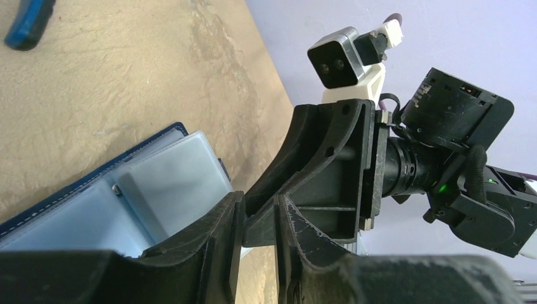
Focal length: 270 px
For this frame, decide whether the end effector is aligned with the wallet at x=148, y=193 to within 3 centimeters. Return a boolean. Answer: false
